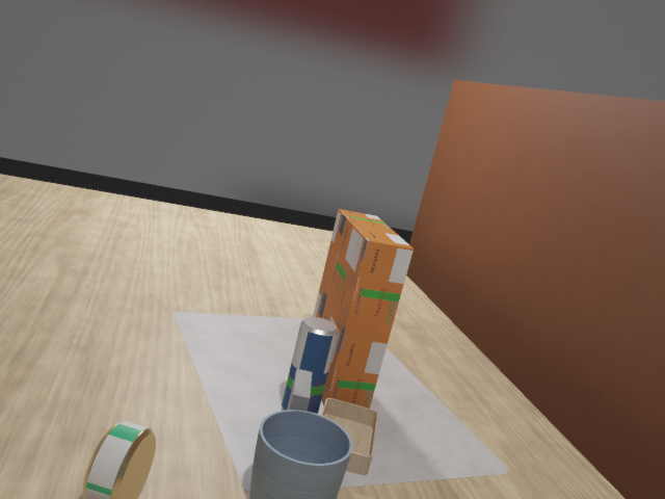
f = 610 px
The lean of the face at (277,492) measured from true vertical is 4°.
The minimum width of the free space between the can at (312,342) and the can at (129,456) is 0.237 m.
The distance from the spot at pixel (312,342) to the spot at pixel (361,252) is 0.139 m.
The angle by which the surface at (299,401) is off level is 89°.
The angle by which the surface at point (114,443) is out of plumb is 64°.
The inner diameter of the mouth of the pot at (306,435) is 0.096 m.
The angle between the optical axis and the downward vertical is 76°.
